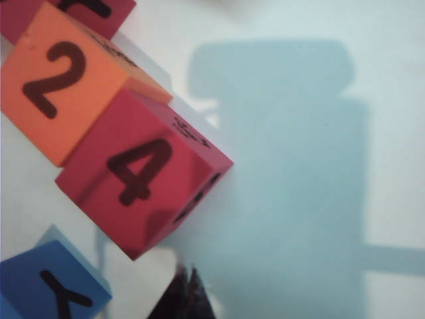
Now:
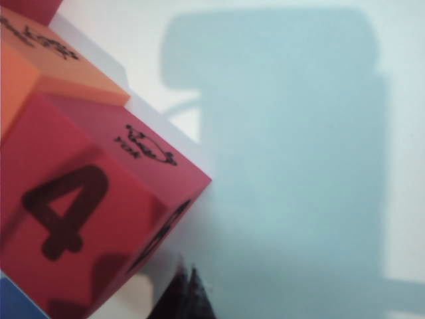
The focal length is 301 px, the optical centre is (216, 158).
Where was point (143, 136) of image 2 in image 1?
[186, 126]
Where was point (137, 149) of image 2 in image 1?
[186, 133]
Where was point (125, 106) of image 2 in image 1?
[168, 105]
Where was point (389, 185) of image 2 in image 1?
[368, 173]
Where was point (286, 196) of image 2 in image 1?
[290, 179]
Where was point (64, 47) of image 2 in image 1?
[126, 57]
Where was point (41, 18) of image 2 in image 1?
[106, 34]
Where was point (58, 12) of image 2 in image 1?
[119, 30]
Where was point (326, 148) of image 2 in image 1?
[321, 143]
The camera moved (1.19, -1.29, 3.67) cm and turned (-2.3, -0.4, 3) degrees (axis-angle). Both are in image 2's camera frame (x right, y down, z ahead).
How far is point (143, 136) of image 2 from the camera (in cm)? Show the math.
Same point in image 1: (186, 126)
Lens distortion: small
Corrected for the turn = (186, 126) rotated by (2.3, 0.4, -3) degrees = (186, 115)
Shift in x = 186 - 143 = 43 px
Pixels from centre = 186 - 216 = -30 px
Depth = (focal length * move right - pixels from centre * move ahead) / shift = (301 * 1.19 - (-30) * 3.67) / 43 = (358.19 - (-110.1)) / 43 = 468.29 / 43 = 10.9 cm
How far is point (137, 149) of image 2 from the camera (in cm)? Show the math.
Same point in image 1: (186, 133)
Lens distortion: small
Corrected for the turn = (186, 133) rotated by (2.3, 0.4, -3) degrees = (186, 122)
Shift in x = 186 - 137 = 49 px
Pixels from centre = 186 - 216 = -30 px
Depth = (focal length * move right - pixels from centre * move ahead) / shift = (301 * 1.19 - (-30) * 3.67) / 49 = (358.19 - (-110.1)) / 49 = 468.29 / 49 = 9.6 cm
